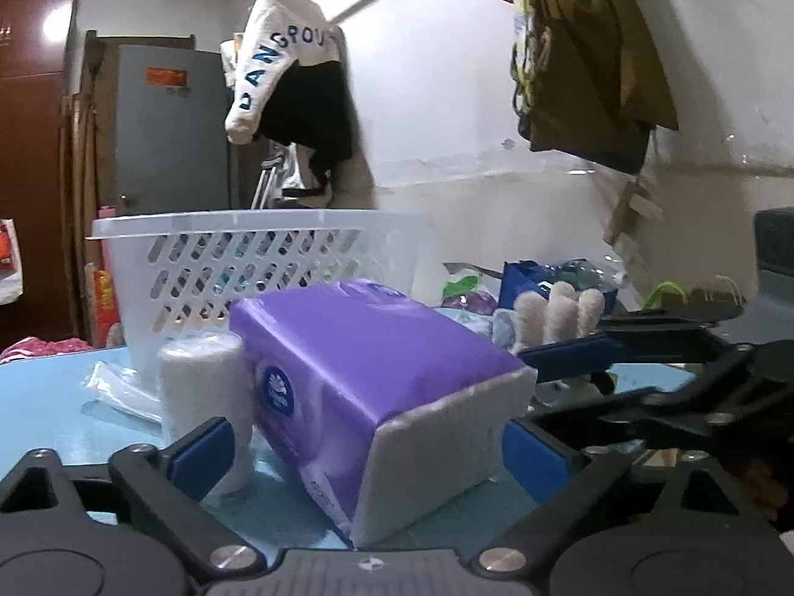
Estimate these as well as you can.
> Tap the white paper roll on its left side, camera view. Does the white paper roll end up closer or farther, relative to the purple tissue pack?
closer
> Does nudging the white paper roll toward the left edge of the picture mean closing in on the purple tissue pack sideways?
no
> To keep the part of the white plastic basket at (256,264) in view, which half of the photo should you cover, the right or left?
right
